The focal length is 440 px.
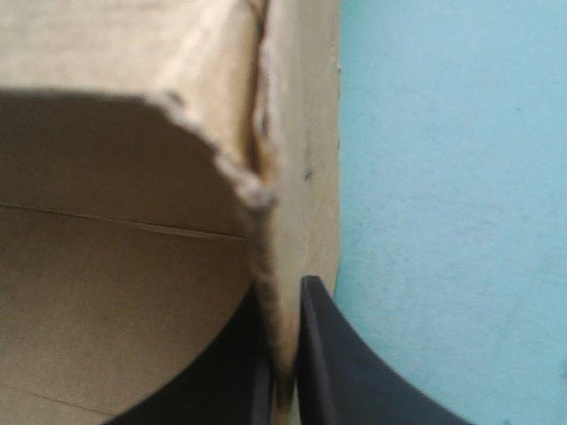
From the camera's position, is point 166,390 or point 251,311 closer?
point 166,390

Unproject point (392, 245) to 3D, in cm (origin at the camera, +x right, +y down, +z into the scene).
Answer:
(6.1, 3.0, 24.0)

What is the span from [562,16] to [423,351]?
9.29 inches

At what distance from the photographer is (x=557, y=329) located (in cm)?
21.6

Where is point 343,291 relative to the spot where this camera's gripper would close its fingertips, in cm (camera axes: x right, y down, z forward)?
(3.1, 2.1, 11.1)

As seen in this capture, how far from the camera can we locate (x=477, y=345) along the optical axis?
217mm

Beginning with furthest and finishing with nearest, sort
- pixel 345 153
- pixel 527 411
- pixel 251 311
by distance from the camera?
pixel 345 153
pixel 527 411
pixel 251 311

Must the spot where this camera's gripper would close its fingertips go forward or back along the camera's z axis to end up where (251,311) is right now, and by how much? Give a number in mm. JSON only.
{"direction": "back", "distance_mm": 26}

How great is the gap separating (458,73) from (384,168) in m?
0.08

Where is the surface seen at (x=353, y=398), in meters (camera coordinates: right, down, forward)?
(0.011, 0.031, 0.066)

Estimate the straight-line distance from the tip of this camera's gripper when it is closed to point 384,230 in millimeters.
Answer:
134

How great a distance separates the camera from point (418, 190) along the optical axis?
0.25 metres

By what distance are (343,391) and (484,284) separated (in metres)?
0.19

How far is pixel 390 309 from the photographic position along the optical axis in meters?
0.23

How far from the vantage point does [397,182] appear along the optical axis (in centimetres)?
25.5

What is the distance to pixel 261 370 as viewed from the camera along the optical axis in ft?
0.24

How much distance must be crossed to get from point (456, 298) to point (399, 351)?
0.132 ft

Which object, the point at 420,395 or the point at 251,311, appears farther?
the point at 251,311

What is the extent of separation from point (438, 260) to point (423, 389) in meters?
0.06

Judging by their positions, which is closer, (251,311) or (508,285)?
(251,311)

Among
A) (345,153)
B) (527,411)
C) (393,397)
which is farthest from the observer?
(345,153)

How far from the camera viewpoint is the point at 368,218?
0.25 metres

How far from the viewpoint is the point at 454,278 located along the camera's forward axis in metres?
0.23

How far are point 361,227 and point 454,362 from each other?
81 mm

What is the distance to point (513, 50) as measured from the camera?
281 mm

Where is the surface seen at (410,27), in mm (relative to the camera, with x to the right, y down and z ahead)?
(86, -111, 297)

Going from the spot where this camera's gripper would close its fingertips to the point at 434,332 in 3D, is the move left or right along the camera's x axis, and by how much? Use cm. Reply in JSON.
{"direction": "right", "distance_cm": 7.5}
